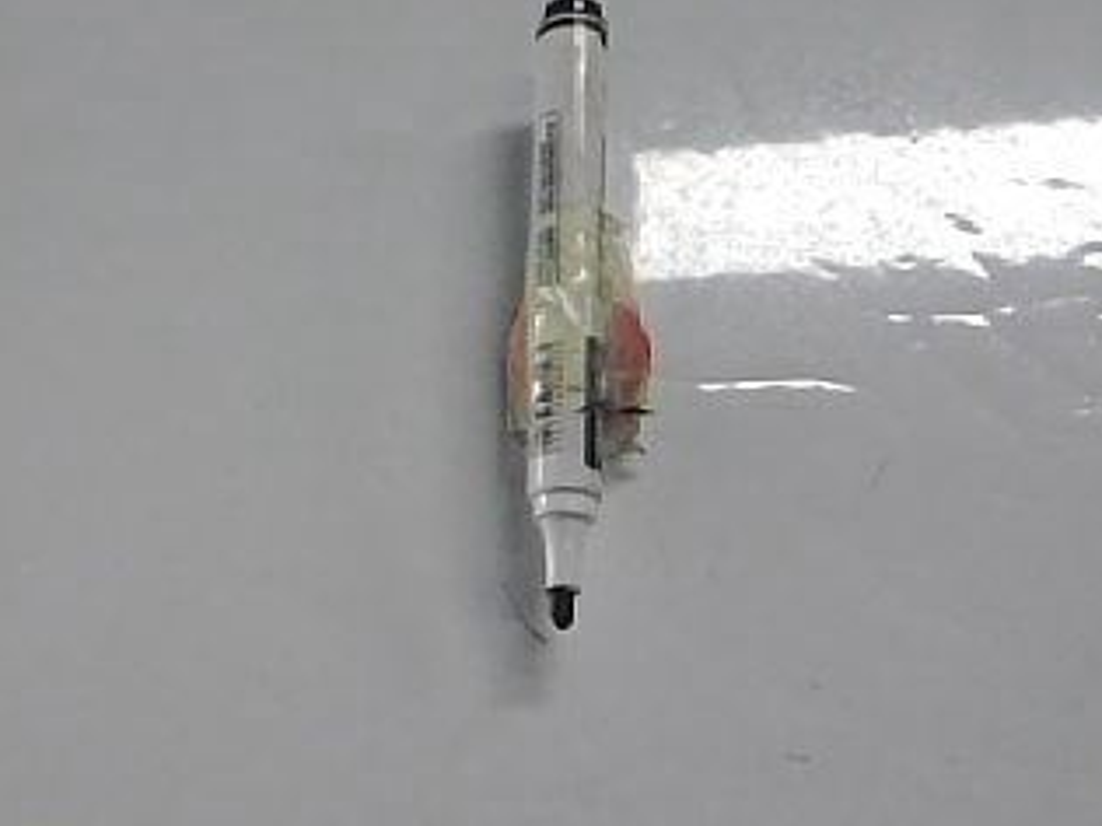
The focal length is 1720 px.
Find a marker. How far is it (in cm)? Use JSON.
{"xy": [568, 316], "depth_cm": 34.3}
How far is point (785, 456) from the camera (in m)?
0.357
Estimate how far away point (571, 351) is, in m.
0.340
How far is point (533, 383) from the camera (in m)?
0.343
